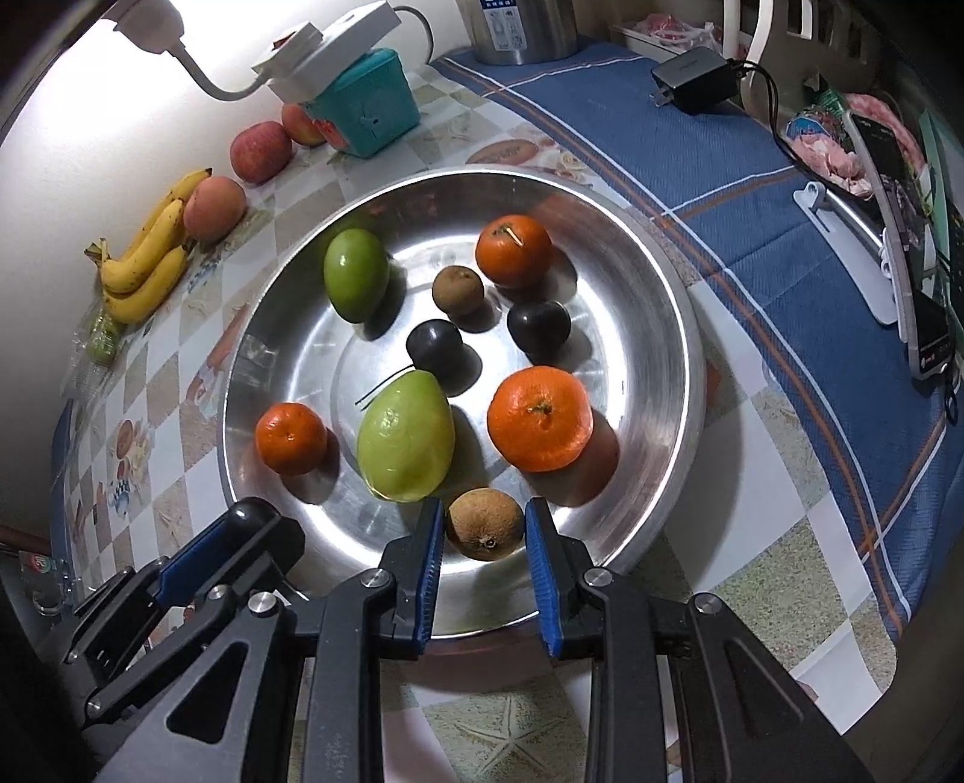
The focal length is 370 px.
Input: will need to grip the dark fruit near 540,327, how wide is it
I need it in centimeters. Tell me briefly.
Output: 2.7 cm wide.
Input: how far away is the dark fruit near 540,327 from the teal box near 366,107
I need it in centimeters. Tell me briefly.
Output: Roughly 24.6 cm.
